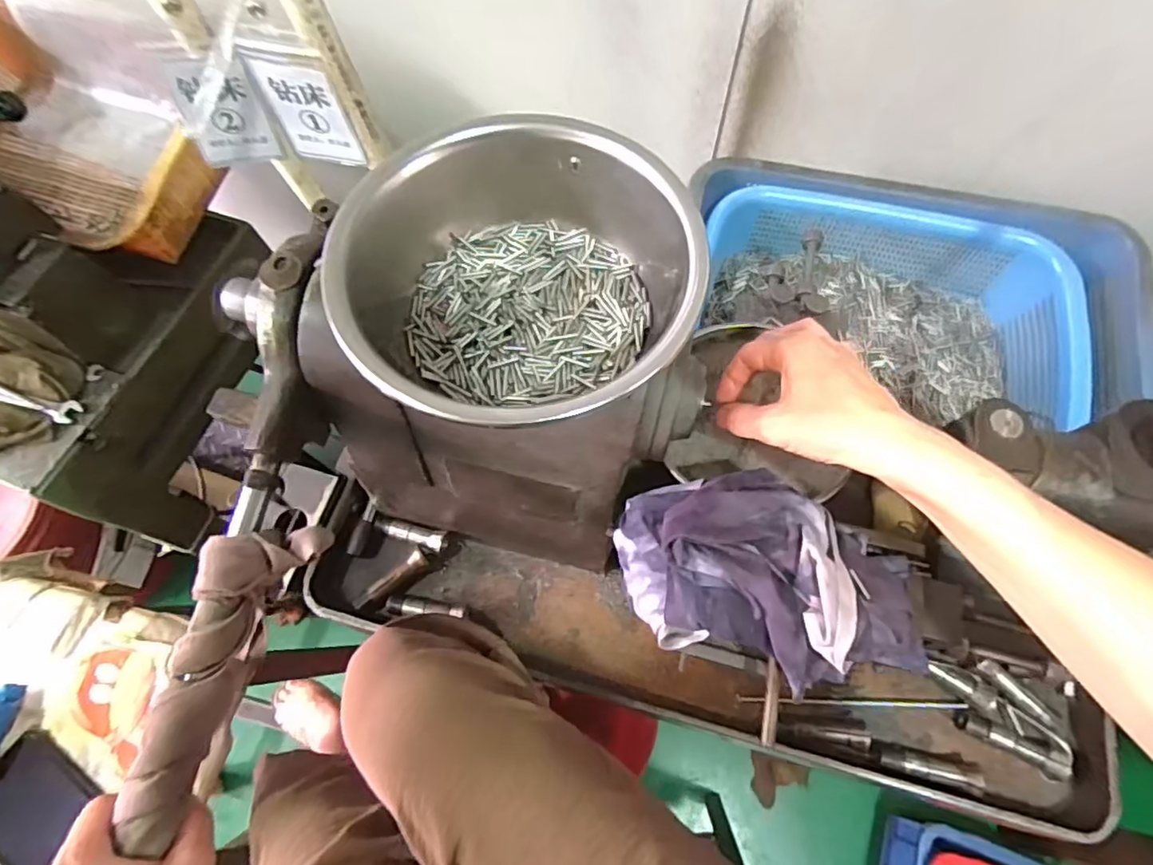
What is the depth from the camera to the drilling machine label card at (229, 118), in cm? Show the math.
Opposite edges: (163, 60), (284, 154)
Physical size across the view ≈ 11.8 cm
Size in the image = √((284 − 163)² + (154 − 60)²) = 153 px
Focal length ≈ 590 px
Depth = focal length × physical size / size in the image = 590 × 11.8 / 153 = 45.5 cm
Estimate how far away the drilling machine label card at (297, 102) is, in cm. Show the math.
Opposite edges: (241, 52), (368, 165)
Physical size across the view ≈ 13.1 cm
Size in the image = √((368 − 241)² + (165 − 52)²) = 170 px
Depth = focal length × physical size / size in the image = 590 × 13.1 / 170 = 45.5 cm
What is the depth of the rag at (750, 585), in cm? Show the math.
Opposite edges: (621, 571), (909, 571)
Physical size across the view ≈ 16.8 cm
Size in the image = 909 − 621 = 288 px
Depth = focal length × physical size / size in the image = 590 × 16.8 / 288 = 34.4 cm
